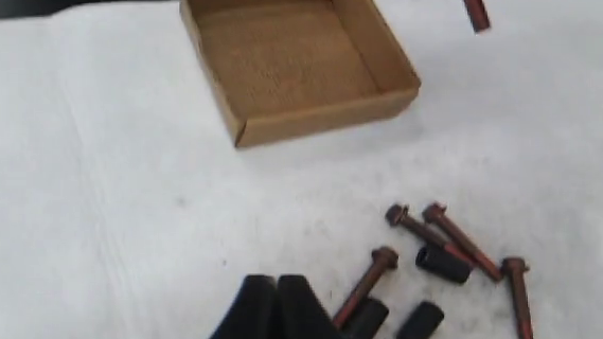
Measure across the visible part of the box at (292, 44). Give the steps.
True size ≈ 16.6 cm
Edges: (200, 65), (387, 24)
Size in pixels = √((387 - 200)² + (65 - 24)²) = 191 px
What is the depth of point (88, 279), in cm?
32.5
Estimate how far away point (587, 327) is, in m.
0.387
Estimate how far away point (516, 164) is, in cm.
45.1
